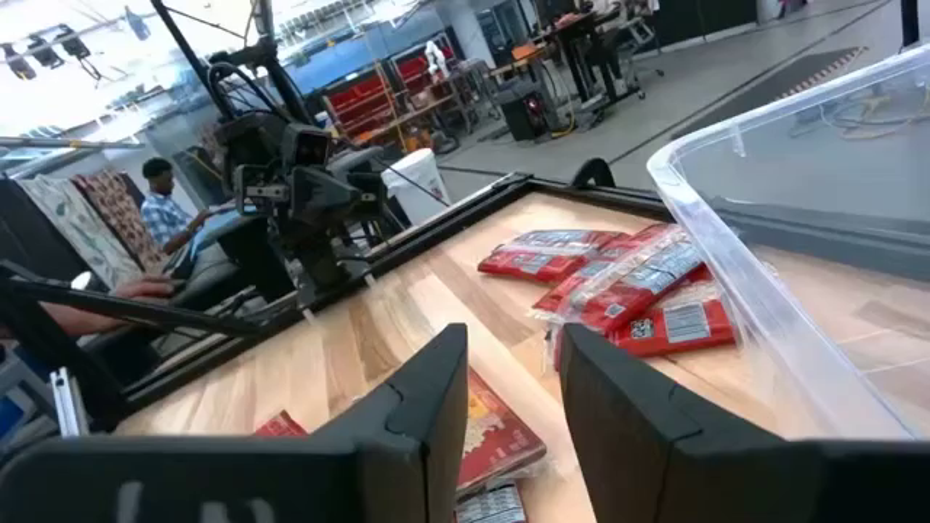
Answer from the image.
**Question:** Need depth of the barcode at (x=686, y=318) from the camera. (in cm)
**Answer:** approx. 33.9 centimetres

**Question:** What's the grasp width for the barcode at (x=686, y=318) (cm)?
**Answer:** approx. 2.8 centimetres

